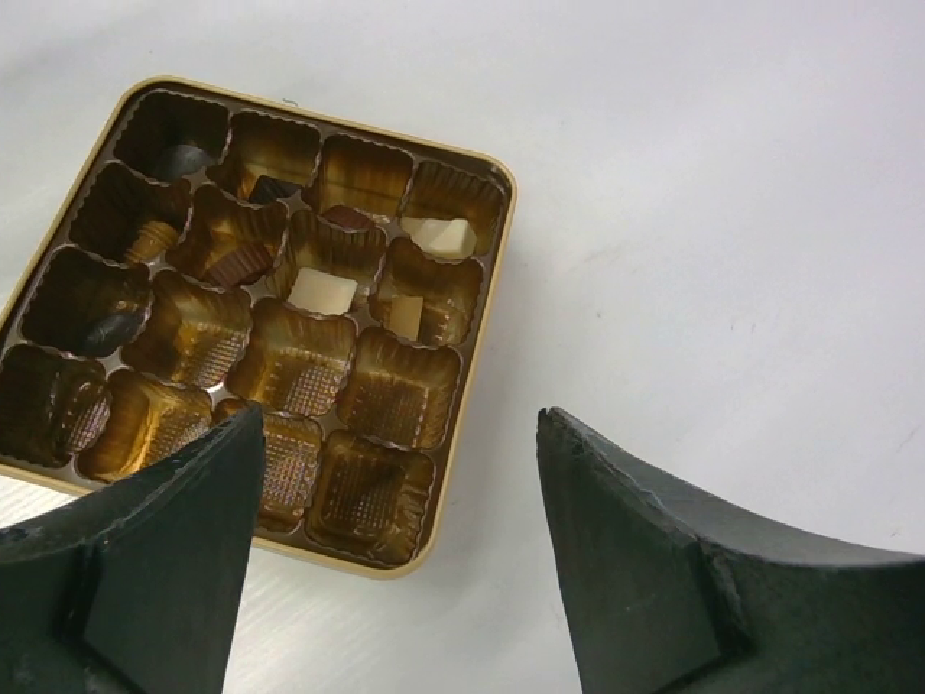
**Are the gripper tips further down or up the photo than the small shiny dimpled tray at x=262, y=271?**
Down

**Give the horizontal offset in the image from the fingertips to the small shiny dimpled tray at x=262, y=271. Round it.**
Left 6 centimeters

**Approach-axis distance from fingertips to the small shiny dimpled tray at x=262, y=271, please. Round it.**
Around 12 centimeters

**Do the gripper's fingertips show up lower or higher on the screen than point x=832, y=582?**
Higher

